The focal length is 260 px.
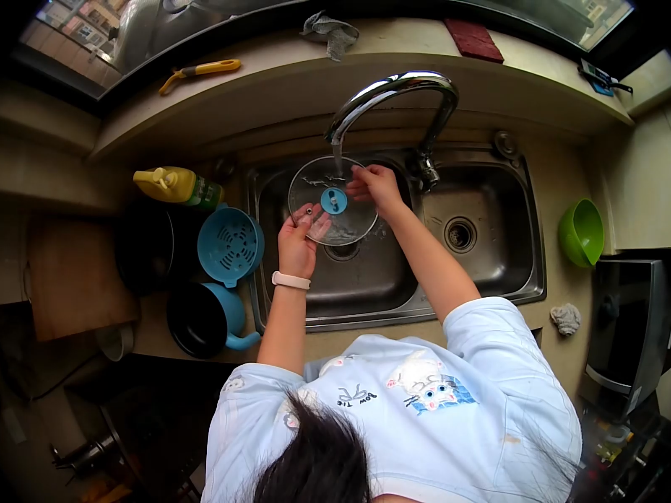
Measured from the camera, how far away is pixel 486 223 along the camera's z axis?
707 mm

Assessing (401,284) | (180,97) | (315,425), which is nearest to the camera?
(315,425)

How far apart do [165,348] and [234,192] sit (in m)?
0.518

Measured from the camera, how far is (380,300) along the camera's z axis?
0.713 meters

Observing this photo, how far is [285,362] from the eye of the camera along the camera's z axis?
0.363 metres

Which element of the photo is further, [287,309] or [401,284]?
[401,284]

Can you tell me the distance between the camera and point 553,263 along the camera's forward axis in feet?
1.698

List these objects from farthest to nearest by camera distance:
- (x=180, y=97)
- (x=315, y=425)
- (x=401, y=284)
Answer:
(x=401, y=284)
(x=180, y=97)
(x=315, y=425)

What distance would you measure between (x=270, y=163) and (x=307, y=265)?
1.142ft

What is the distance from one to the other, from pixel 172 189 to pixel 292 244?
280 mm

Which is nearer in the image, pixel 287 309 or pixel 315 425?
pixel 315 425

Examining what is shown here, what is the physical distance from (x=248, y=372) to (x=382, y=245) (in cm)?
54.2

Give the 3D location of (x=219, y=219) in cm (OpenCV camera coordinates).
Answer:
(-29.9, -8.7, 61.5)

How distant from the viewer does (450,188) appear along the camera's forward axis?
753 millimetres

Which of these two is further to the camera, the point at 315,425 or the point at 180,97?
the point at 180,97

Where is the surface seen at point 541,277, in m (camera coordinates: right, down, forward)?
(0.563, 0.059, 0.534)

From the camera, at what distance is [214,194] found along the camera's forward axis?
55.1cm

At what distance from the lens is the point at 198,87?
1.069 feet

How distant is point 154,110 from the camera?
0.343 m

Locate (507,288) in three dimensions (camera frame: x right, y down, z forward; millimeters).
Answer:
(490, 97, 606)

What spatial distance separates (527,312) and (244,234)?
2.533 feet

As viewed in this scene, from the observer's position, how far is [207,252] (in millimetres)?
605

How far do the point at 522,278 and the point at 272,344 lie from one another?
0.656 metres
